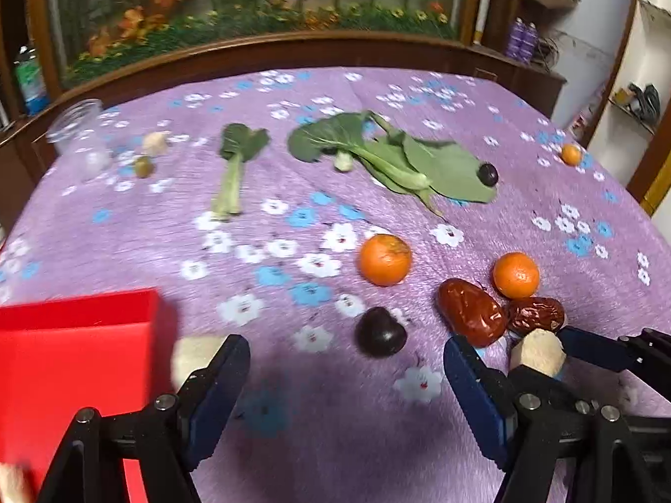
From the camera's view, to reach the dark plum, which way must the beige cut chunk travel horizontally?
Right.
Based on the photo, is the dark plum narrow enough to grip with fingers that open to 1.3 cm? True or false?
False.
